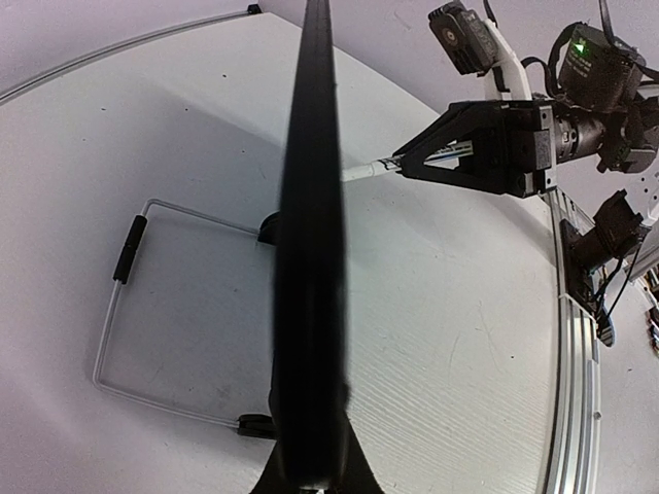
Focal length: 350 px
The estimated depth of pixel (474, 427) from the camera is 10.3in.
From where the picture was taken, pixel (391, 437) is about 9.2in away.
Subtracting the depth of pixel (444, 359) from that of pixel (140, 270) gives -2.3in.
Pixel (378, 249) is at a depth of 13.4in.
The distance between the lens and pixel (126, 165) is 11.1in.
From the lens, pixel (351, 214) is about 13.9in away.
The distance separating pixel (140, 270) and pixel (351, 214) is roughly 8.2in.
